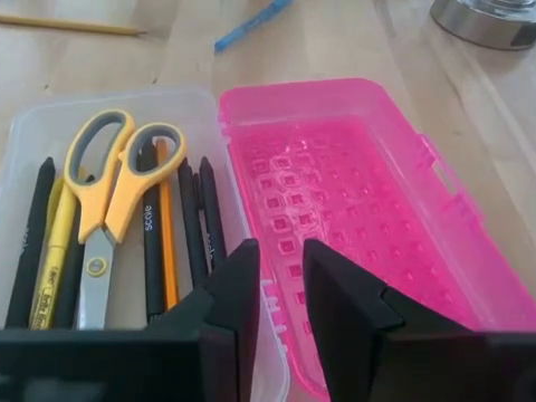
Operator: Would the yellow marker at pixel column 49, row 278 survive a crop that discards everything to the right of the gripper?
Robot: yes
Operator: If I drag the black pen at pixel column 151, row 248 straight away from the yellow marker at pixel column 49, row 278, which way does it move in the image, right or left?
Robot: right
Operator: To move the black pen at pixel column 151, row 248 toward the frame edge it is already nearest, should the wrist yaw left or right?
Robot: right
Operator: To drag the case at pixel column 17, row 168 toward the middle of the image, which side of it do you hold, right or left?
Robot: right
